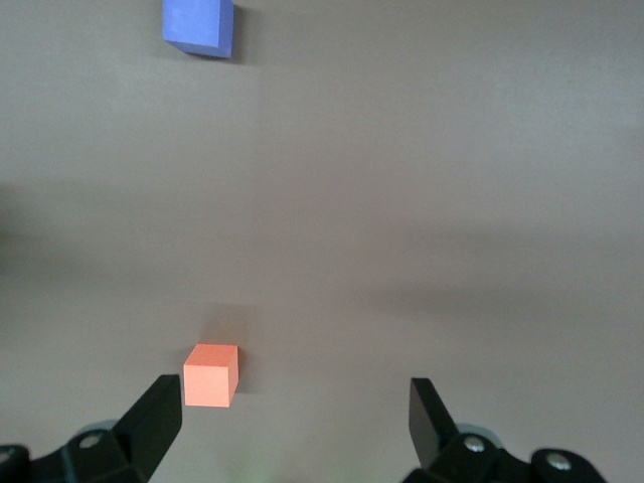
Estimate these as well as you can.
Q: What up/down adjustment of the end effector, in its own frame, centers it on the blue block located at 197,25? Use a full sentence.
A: In gripper coordinates, the vertical correction needed to align with the blue block located at 197,25 is 10.2 in up.
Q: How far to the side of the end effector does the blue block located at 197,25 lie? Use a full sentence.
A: The horizontal offset in the image from the tool tip to the blue block located at 197,25 is 4.8 in left.
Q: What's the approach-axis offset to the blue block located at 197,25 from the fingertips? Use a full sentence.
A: Along where the gripper points, the separation between its tips and the blue block located at 197,25 is 11.0 in.
